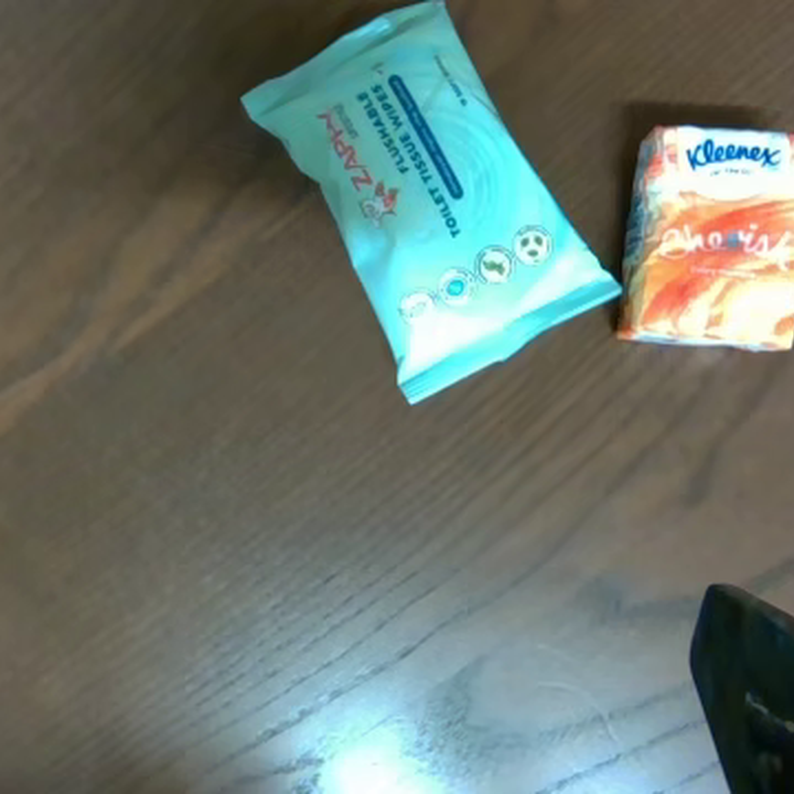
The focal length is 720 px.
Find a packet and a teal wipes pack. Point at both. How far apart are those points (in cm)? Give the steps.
Packet: at (726, 179), depth ~ 23.9 cm
Teal wipes pack: at (475, 265), depth ~ 25.1 cm
Gap in the image plane ~ 8.7 cm
Depth gap = 25.1 - 23.9 = 1.2 cm
Distance = sqrt(gap in the image plane**2 + depth gap**2) = sqrt(8.7**2 + 1.2**2) = 8.8 cm
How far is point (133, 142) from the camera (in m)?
0.291
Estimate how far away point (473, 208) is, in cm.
25.1
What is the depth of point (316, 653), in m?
0.279
